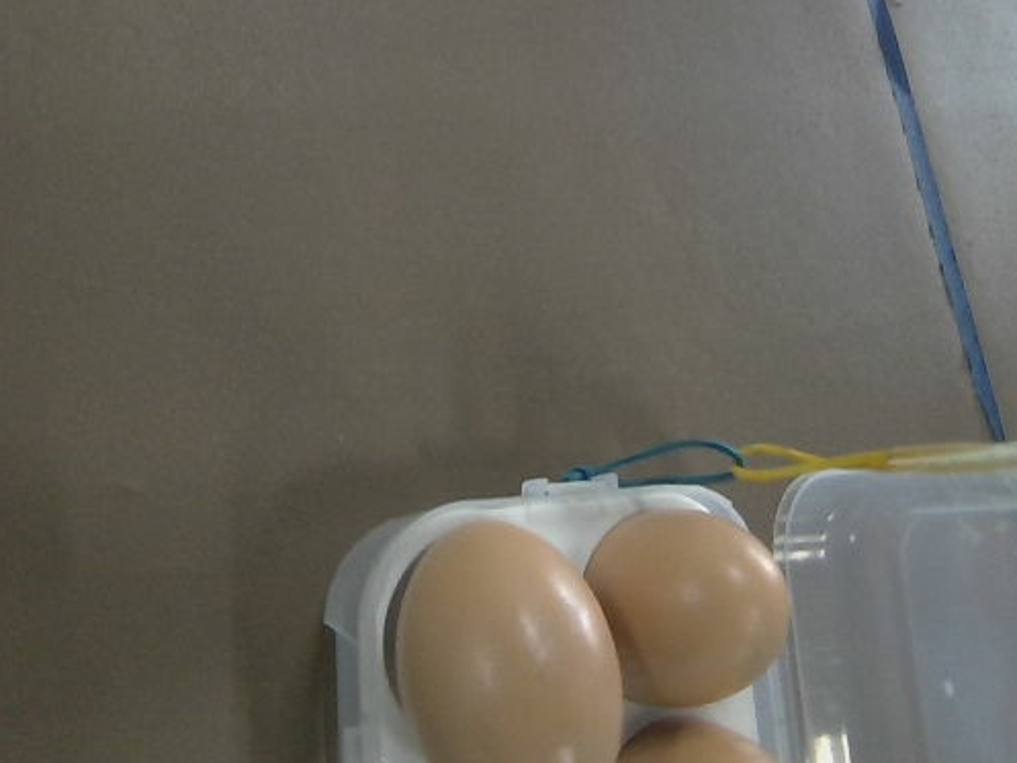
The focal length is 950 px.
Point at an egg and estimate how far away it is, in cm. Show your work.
Pixel: (508, 663)
Edge pixels: (395, 643), (610, 643)
Size in the image = 610 - 395 = 215 px
Physical size ≈ 4.2 cm
Depth = focal length * physical size / size in the image = 950 * 4.2 / 215 = 18.6 cm
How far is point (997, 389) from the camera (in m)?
0.359
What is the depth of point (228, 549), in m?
0.211
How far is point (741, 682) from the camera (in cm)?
20.9
